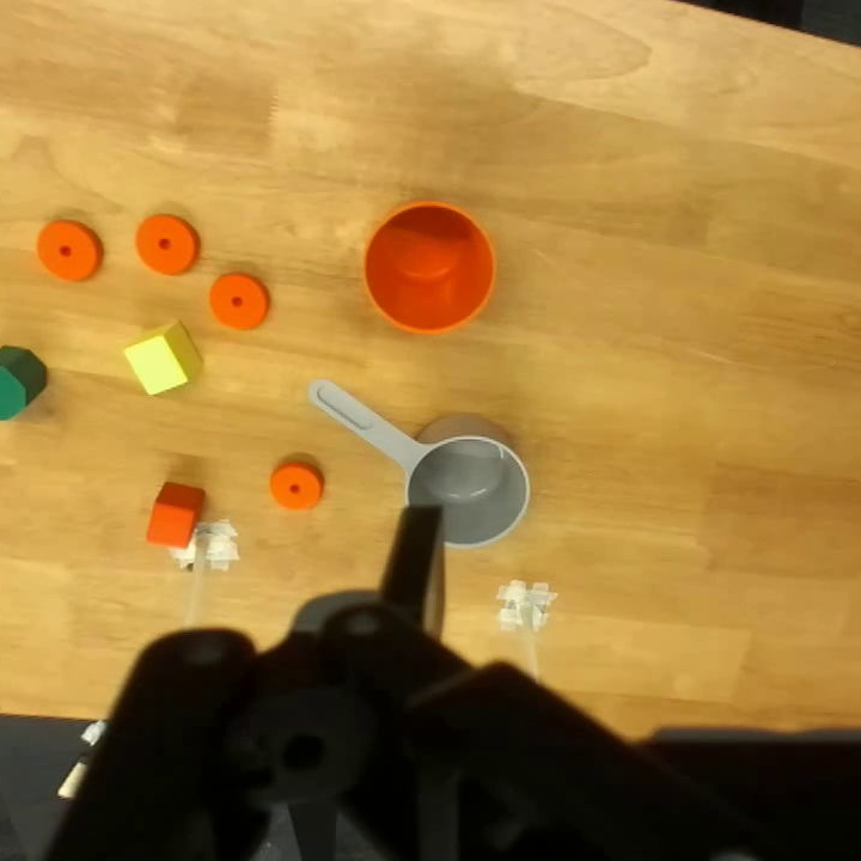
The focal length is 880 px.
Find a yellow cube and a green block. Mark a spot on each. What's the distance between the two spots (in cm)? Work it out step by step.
Yellow cube: at (165, 356), depth ≈ 56.2 cm
Green block: at (6, 380), depth ≈ 54.6 cm
Offset across the image ≈ 9.4 cm
Depth offset = 56.2 − 54.6 = 1.6 cm
Straight-line distance = √(offset across the image² + depth offset²) = √(9.4² + 1.6²) = 9.5 cm
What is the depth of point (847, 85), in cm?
58.0
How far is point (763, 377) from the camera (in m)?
0.657
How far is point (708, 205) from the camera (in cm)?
60.0
